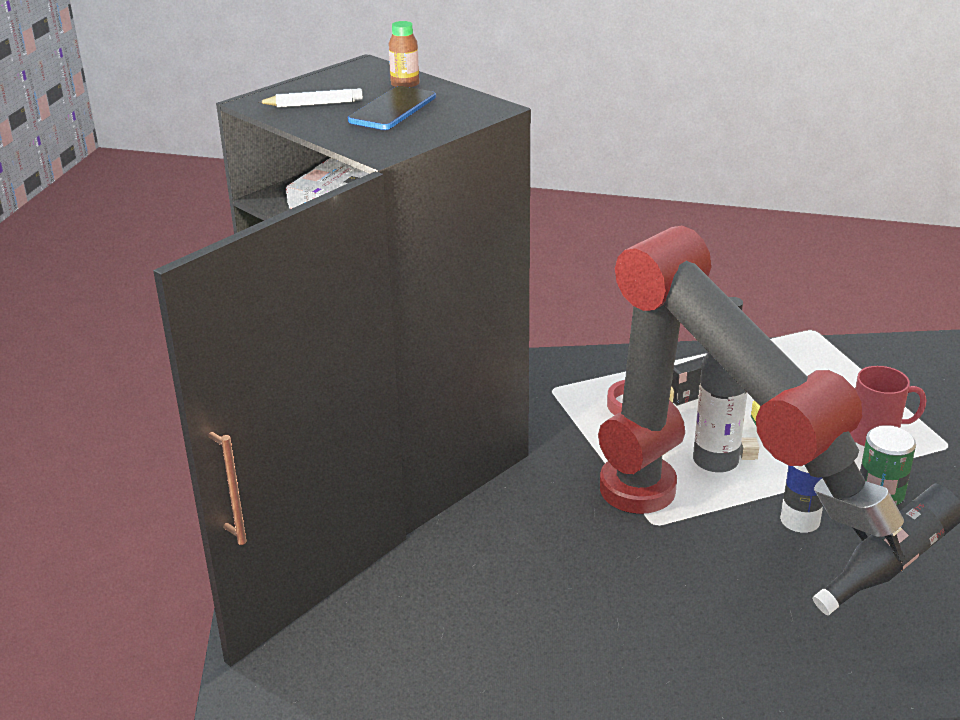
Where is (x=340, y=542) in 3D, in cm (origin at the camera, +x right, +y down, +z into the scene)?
(-20.0, 26.1, 175.2)

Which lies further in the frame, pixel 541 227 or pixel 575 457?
pixel 541 227

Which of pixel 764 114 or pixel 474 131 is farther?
pixel 764 114

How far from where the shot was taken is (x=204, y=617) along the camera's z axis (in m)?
2.747

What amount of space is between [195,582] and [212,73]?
8.235ft

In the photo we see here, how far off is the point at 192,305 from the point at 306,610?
22.02 inches

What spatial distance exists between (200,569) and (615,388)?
1.223m

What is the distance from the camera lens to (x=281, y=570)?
5.489ft

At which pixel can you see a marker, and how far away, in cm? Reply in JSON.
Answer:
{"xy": [314, 98], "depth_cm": 174.4}

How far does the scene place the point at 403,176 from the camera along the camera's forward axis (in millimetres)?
1591

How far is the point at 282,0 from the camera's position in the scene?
4491 mm

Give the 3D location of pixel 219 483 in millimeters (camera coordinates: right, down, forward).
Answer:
(-323, 153, 1520)

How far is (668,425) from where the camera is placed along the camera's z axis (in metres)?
1.881

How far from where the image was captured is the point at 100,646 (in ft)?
8.785

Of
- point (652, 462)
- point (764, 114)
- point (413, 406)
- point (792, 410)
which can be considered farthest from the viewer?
point (764, 114)

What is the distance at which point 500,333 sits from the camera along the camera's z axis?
6.135 feet

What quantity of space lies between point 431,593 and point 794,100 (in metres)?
2.961

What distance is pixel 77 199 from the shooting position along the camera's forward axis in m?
4.613
